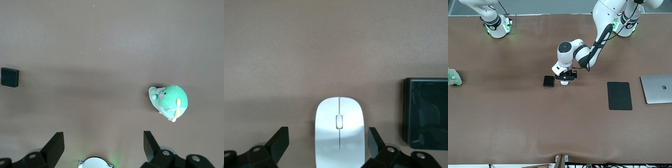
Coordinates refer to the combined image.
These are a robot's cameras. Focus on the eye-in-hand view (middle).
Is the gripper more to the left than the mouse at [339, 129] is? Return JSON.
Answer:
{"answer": true}
